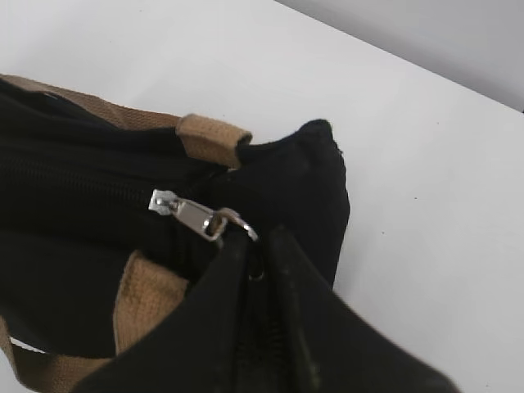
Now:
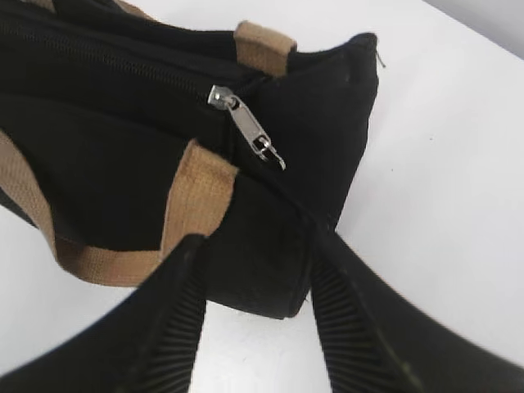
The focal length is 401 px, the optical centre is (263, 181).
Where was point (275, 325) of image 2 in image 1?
out of view
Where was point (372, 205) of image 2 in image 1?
[364, 273]
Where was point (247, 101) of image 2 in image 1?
[198, 199]
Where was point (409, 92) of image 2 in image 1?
[388, 150]
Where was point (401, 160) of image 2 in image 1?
[389, 221]
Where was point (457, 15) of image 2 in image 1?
[425, 69]
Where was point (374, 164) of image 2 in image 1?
[361, 229]
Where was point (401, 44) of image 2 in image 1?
[373, 103]
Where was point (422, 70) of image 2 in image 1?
[397, 126]
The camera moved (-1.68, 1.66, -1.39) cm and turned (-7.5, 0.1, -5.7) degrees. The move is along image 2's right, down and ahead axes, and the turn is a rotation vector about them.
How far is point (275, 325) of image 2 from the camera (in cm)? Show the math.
Same point in image 1: out of view, so can't triangulate
Estimated depth ~ 30.2 cm
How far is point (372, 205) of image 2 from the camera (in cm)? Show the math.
Same point in image 1: (364, 273)
Lens distortion: small
Corrected for the turn = (364, 273) rotated by (7.5, -0.1, 5.7) degrees = (354, 228)
Parallax in y = 228 - 205 = 23 px
Pixels from centre = 228 - 181 = 47 px
Depth = (focal length * move down - pixels from centre * move ahead) / parallax = (401 * 1.66 - 47 * (-1.39)) / 23 = (665.66 - (-65.33)) / 23 = 730.99 / 23 = 31.8 cm
